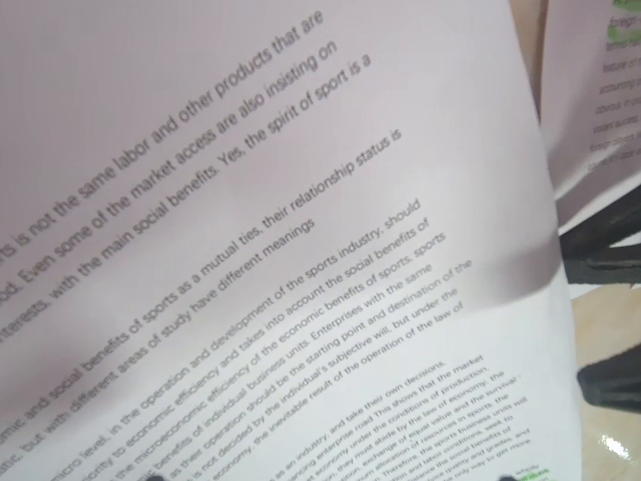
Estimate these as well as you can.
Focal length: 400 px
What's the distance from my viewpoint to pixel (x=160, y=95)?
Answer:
91 mm
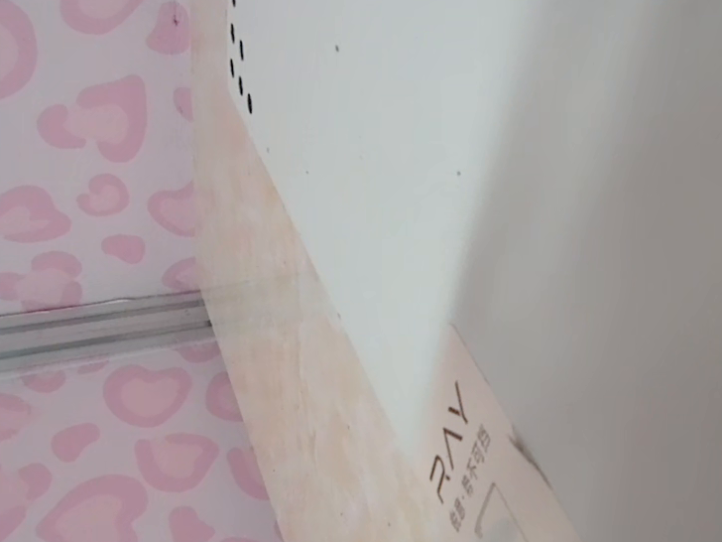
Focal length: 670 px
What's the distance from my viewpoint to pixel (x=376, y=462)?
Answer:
281 mm
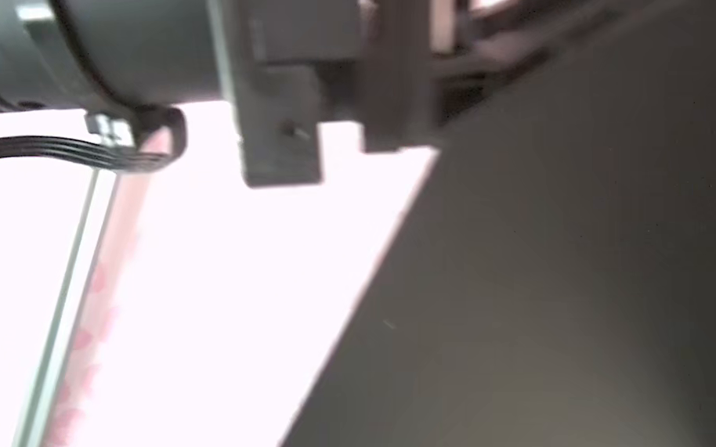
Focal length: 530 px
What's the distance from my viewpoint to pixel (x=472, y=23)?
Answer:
96 mm
